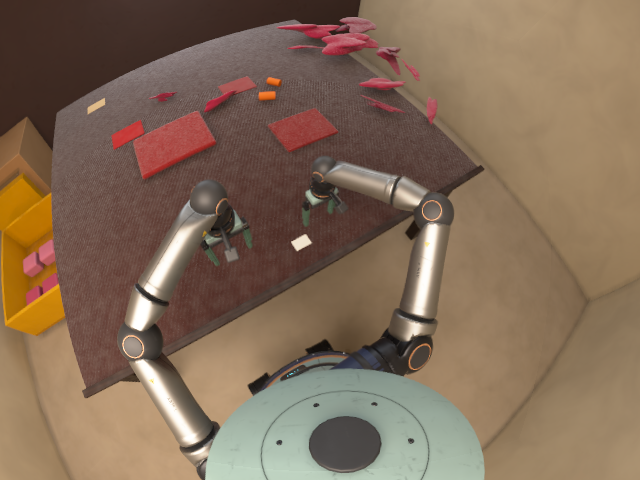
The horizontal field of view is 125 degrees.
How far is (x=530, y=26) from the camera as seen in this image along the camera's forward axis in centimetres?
128.7

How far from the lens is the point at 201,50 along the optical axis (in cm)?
158.2

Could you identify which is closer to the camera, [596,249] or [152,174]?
[152,174]

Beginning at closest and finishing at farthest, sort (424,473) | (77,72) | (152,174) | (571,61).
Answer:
(424,473) → (152,174) → (571,61) → (77,72)

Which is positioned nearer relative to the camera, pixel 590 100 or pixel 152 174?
pixel 152 174

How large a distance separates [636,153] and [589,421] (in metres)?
1.648

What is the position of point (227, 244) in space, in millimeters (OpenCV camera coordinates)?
(-165, 8, 506)

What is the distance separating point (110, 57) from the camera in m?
1.607

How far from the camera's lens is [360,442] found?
227mm

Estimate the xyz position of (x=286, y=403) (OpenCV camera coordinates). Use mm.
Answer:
(-38, 184, 295)

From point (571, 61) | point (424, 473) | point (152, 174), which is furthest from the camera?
point (571, 61)

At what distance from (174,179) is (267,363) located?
106.8cm

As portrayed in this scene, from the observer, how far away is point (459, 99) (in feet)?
7.314

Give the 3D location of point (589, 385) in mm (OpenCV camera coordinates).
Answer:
(1535, 829, 1023)

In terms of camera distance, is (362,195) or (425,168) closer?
(362,195)

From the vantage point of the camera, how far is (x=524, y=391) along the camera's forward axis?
1.489m

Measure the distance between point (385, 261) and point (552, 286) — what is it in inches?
58.94

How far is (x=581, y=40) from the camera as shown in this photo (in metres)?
1.027

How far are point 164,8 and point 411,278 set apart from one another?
2541 millimetres

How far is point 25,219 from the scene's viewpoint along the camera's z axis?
1.414 meters

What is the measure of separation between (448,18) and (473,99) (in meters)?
0.748

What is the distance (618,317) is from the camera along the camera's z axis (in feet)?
4.059

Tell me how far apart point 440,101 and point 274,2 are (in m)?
1.813
